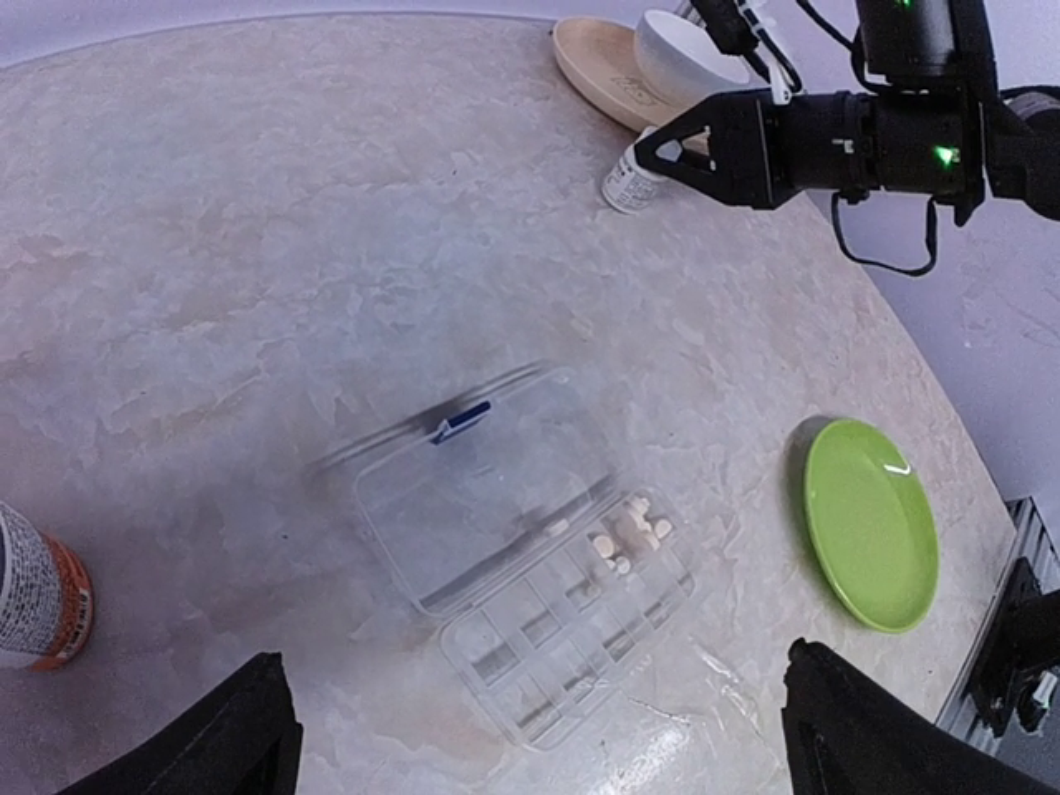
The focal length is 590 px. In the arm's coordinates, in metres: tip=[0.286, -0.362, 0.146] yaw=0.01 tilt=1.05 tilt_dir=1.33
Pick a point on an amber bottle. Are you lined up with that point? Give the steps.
Amber bottle: pixel (37, 588)
Spot straight below the gripper: (399, 699)
Gap right in the image ≈ -0.124 m
Gap up in the image ≈ 0.011 m
Image right, in the arm's axes = (cos(yaw), sin(yaw)) = (cos(0.01), sin(0.01)) = (1.000, 0.010)
Image up, in the arm's axes = (-sin(yaw), cos(yaw)) = (-0.010, 1.000)
Move = gap right × image right + gap up × image up = -0.124 × (1.000, 0.010) + 0.011 × (-0.010, 1.000) = (-0.124, 0.010) m
Goal = tip + move = (0.286, -0.362) + (-0.124, 0.010) = (0.162, -0.352) m
Distance to move = √((-0.124)² + 0.010²) = 0.124 m
Lined up (within 0.02 m)? 0.124 ≥ 0.02, so no
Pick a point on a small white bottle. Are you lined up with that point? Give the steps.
Small white bottle: pixel (630, 179)
Spot straight below the gripper: (399, 699)
Gap right in the image ≈ 0.119 m
Gap up in the image ≈ 0.315 m
Image right, in the arm's axes = (cos(yaw), sin(yaw)) = (cos(0.01), sin(0.01)) = (1.000, 0.010)
Image up, in the arm's axes = (-sin(yaw), cos(yaw)) = (-0.010, 1.000)
Move = gap right × image right + gap up × image up = 0.119 × (1.000, 0.010) + 0.315 × (-0.010, 1.000) = (0.116, 0.316) m
Goal = tip + move = (0.286, -0.362) + (0.116, 0.316) = (0.402, -0.046) m
Distance to move = √(0.116² + 0.316²) = 0.337 m
Lined up (within 0.02 m)? 0.337 ≥ 0.02, so no
